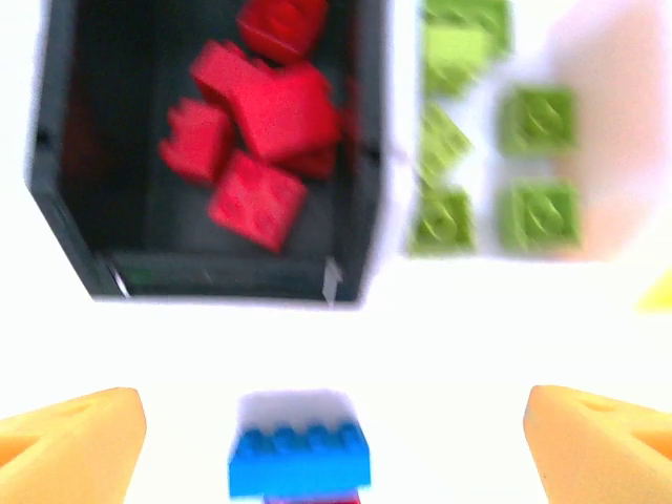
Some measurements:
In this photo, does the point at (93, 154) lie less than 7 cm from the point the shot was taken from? No
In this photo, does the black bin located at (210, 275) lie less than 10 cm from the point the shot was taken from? No
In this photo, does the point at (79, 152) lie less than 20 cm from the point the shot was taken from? Yes
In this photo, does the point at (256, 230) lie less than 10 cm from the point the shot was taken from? No
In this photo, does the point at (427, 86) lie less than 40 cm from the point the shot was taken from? Yes
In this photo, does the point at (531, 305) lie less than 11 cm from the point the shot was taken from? No
